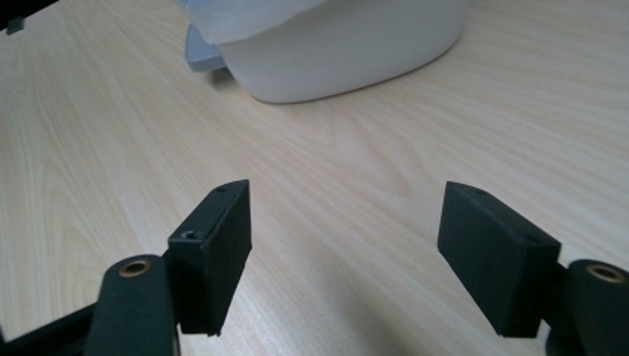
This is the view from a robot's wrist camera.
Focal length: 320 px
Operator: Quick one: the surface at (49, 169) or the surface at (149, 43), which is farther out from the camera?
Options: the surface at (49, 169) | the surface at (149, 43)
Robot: the surface at (149, 43)
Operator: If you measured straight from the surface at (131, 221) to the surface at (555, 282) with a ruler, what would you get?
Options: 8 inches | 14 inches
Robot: 8 inches
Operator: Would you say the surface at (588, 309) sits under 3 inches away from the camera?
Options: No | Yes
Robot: Yes
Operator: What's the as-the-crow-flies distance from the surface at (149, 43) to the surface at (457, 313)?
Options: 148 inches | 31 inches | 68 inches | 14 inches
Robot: 14 inches
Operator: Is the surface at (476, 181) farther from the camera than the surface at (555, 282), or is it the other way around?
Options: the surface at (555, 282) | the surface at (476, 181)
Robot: the surface at (476, 181)
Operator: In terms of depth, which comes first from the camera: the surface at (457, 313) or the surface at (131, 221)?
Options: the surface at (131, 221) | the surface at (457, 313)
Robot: the surface at (457, 313)
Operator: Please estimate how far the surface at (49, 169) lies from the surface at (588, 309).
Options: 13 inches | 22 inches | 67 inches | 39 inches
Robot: 13 inches
